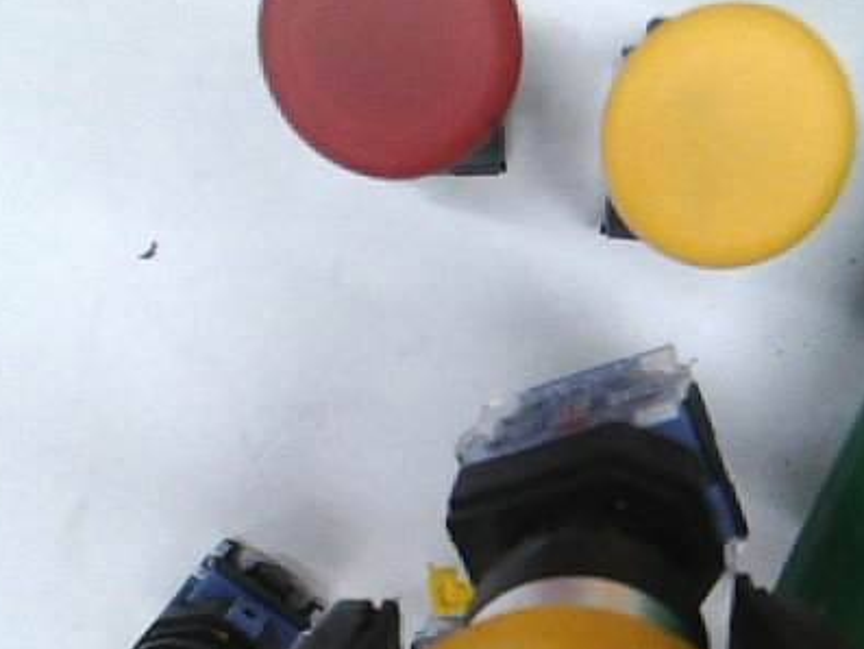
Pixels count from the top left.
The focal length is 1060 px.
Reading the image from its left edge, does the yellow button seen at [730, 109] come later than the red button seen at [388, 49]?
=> yes
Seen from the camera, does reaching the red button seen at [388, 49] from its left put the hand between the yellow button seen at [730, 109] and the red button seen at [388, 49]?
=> no
